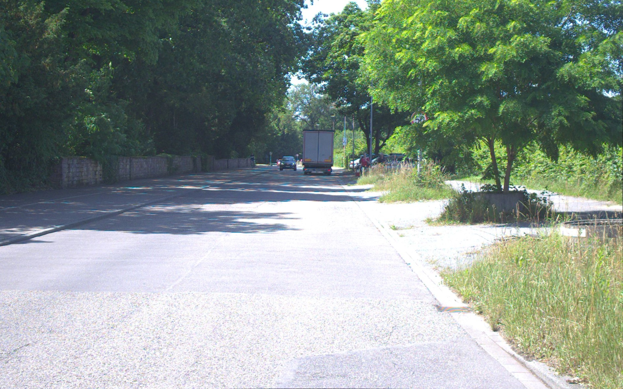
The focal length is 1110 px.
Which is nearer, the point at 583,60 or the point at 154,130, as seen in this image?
the point at 583,60

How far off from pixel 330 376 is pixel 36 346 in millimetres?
2363

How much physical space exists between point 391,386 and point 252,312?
3.51m

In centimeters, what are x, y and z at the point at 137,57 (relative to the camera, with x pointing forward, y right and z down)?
(4576, -708, -545)

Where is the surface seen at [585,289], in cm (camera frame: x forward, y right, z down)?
(808, 201, 71)

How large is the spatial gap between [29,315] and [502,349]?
14.0 ft

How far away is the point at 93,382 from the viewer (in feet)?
23.8

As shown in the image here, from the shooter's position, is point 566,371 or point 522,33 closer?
point 566,371

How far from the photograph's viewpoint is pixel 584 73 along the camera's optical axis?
21487mm

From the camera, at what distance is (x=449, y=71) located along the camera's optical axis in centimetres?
2240

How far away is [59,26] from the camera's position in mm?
35288

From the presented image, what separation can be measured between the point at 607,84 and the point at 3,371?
16.8 meters

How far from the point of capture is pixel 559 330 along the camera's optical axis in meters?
8.43

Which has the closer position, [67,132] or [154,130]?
[67,132]

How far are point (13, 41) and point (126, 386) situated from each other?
2062cm

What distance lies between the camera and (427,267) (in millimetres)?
16316

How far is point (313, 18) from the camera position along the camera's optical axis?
6569 centimetres

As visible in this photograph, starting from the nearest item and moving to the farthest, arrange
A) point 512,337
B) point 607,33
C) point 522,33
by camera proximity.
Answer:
point 512,337
point 522,33
point 607,33

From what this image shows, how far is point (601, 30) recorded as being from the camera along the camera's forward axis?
23832 mm

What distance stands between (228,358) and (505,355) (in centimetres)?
218

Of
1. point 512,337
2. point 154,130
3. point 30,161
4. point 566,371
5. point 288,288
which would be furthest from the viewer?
point 154,130

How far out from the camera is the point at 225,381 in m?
7.35

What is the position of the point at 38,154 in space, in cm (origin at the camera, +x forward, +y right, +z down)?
(4045, -985, -131)
